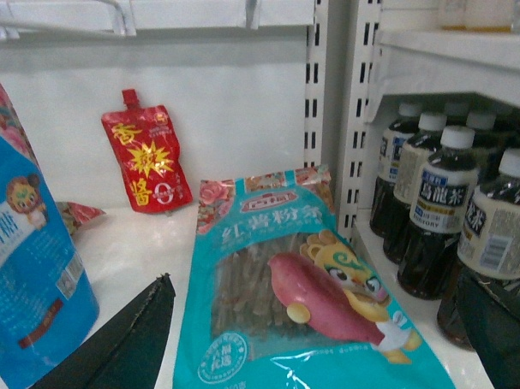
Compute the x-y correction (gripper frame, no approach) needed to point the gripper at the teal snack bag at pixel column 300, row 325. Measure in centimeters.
Right: 0.7 centimeters and down: 14.6 centimeters.

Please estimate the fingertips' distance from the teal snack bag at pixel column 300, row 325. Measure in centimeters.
18.8 centimeters.

